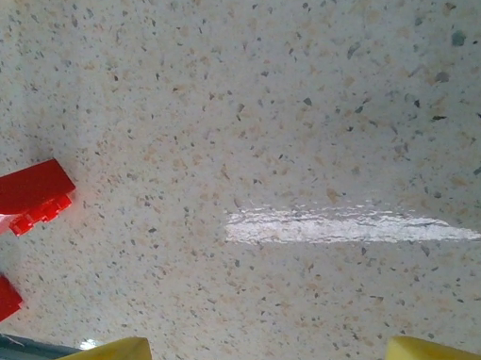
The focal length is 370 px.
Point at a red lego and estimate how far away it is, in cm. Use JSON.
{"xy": [11, 202], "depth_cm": 17.0}
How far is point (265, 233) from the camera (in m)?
0.16
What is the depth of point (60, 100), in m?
0.17
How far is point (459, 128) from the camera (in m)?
0.11
